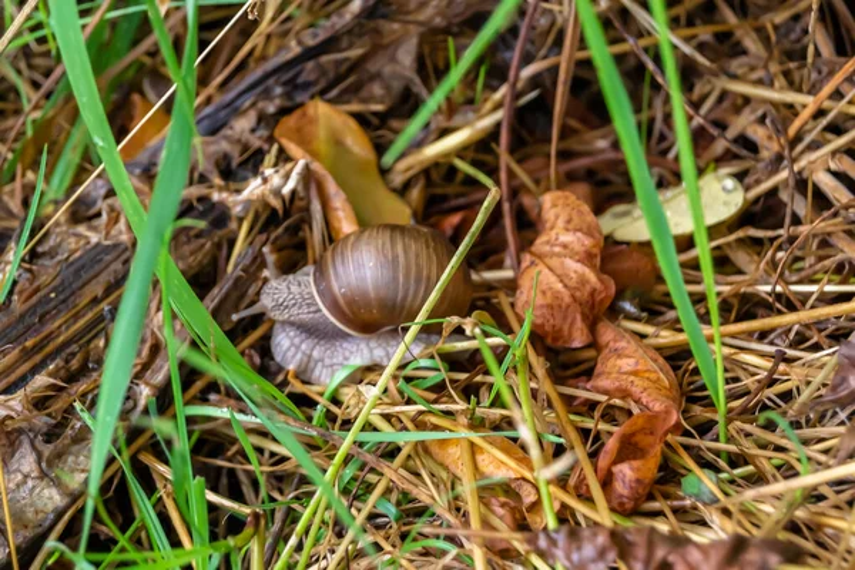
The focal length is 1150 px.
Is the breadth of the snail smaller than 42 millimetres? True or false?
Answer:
True.
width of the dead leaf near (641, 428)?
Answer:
It's about 19 millimetres across.
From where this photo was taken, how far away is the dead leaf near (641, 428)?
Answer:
Its depth is about 233 millimetres.
